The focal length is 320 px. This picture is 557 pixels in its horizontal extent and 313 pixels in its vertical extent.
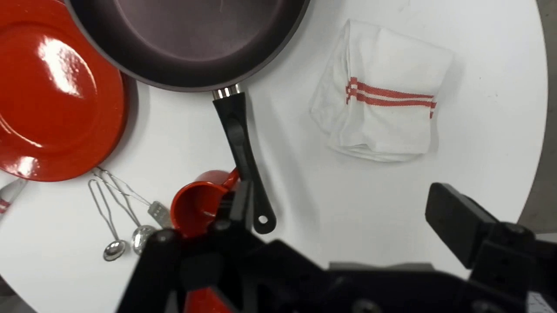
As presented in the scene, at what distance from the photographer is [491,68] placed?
438 millimetres

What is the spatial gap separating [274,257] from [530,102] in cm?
51.3

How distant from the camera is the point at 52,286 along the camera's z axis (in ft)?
1.781

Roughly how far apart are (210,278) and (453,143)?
452 mm

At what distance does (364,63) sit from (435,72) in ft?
0.296

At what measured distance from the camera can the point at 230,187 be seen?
0.420 metres

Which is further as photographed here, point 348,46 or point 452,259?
point 452,259

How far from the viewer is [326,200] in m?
0.493

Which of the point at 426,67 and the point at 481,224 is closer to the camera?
the point at 481,224

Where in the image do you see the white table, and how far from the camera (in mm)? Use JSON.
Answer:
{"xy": [370, 208], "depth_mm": 493}

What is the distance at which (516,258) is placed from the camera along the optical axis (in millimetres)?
94

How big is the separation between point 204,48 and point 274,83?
0.108 metres

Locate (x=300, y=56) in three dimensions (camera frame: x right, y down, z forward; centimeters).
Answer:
(2.9, -14.2, 44.5)

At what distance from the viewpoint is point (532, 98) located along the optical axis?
1.464ft

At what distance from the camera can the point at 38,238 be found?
0.521 meters

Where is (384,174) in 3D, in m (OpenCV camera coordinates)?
(0.159, 0.025, 0.479)

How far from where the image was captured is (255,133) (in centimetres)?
47.2

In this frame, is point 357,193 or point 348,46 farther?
point 357,193
